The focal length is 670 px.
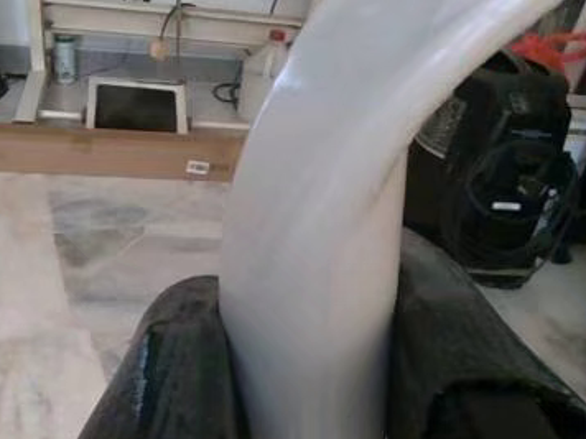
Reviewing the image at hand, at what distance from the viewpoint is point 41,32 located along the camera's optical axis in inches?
64.58

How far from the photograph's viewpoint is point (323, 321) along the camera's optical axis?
0.069m

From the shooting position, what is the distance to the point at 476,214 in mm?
1236

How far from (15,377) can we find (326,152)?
97.7cm

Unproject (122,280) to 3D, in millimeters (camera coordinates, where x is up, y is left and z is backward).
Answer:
(-109, 304, -1155)

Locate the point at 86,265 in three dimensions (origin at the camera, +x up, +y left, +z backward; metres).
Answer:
(-0.084, 0.376, -1.169)

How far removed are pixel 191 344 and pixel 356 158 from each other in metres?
0.027

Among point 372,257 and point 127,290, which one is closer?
point 372,257

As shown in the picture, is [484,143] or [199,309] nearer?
[199,309]

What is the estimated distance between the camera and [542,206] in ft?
4.057

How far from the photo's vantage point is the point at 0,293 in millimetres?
1062

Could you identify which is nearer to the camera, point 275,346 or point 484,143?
point 275,346

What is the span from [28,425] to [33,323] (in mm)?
208

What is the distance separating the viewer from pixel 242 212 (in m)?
0.071

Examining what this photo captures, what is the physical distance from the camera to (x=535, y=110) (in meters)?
1.203

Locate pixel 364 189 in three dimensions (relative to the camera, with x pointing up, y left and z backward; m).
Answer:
(0.003, -0.007, -0.064)

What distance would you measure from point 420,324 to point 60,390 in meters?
0.943

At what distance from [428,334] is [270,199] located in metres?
0.023

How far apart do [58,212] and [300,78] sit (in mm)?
1310

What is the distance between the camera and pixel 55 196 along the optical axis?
1.338 m

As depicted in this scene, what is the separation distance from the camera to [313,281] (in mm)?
67
